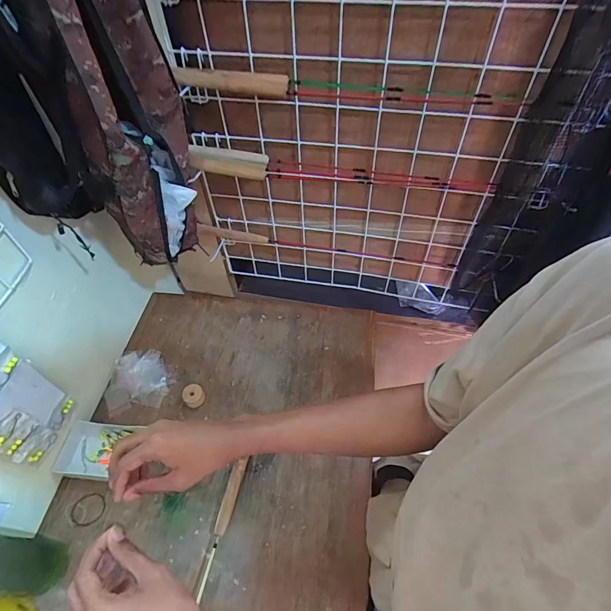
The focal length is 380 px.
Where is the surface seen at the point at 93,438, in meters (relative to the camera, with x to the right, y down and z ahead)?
(-0.361, 0.227, 0.644)

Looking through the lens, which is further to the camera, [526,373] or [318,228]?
[318,228]

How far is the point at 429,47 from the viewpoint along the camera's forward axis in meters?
0.487

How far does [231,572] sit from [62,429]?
32.8 centimetres

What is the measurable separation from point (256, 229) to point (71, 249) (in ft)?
1.032

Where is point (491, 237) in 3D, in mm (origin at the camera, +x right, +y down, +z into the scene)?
(316, -115, 641)

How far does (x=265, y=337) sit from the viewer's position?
762mm

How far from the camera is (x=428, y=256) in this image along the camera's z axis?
2.335 feet

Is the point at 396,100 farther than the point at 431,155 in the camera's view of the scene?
No

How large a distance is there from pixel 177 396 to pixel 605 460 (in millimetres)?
624

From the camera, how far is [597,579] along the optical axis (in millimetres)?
184

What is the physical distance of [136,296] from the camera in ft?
2.565

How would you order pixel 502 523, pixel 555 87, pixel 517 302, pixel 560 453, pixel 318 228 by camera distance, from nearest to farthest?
pixel 560 453 < pixel 502 523 < pixel 517 302 < pixel 555 87 < pixel 318 228

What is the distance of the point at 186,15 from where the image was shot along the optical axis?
46.5cm

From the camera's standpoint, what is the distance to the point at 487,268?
0.689m

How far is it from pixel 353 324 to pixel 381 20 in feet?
1.627

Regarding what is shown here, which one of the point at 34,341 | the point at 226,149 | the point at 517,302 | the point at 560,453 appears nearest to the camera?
the point at 560,453

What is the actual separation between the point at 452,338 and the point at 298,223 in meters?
0.476

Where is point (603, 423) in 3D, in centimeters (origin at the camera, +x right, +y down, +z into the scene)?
(16.2, 6.4, 20.5)

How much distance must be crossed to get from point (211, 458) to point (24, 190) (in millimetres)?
368

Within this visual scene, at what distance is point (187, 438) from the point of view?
392 mm

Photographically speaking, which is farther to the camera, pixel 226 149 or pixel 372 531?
pixel 226 149

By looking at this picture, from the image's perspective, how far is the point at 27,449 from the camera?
50.8 cm
